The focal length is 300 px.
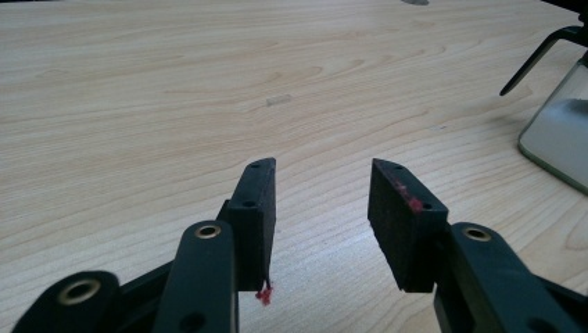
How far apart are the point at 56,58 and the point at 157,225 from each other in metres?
0.21

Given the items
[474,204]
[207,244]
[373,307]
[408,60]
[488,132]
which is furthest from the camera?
[408,60]

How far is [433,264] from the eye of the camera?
2.95 inches

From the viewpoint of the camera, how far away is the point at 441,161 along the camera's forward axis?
0.671 feet

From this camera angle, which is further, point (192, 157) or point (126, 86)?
point (126, 86)

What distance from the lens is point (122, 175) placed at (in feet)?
0.57

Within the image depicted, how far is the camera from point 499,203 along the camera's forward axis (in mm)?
182

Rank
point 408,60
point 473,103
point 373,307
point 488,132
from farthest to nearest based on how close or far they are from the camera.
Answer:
point 408,60 → point 473,103 → point 488,132 → point 373,307

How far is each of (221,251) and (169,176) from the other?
127mm

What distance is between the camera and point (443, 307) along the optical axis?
68 mm

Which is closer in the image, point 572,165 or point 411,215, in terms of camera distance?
point 411,215

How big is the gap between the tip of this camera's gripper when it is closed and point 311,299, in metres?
0.06

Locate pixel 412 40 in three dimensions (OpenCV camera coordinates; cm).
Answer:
(14.0, -14.6, 34.9)

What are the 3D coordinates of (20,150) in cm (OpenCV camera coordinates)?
(-16.5, -0.9, 18.0)

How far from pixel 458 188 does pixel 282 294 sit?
130mm

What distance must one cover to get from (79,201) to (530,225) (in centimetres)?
25.1

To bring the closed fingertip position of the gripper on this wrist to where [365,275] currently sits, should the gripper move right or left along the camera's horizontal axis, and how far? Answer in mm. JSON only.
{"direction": "right", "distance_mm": 24}

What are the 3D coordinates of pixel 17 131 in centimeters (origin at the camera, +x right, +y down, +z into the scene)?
(-17.7, -2.2, 19.1)

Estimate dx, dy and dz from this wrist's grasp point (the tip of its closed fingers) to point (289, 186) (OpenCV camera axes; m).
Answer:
(-0.013, 0.005, 0.065)

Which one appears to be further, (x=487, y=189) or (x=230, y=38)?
(x=230, y=38)

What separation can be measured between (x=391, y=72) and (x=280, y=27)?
0.464 ft

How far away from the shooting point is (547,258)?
15.6 centimetres

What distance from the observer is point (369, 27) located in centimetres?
36.8

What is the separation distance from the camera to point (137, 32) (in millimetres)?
306

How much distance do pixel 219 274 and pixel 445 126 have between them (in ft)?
0.75

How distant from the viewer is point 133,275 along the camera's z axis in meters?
0.13

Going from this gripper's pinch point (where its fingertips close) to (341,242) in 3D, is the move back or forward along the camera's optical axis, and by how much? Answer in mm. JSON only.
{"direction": "forward", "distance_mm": 42}
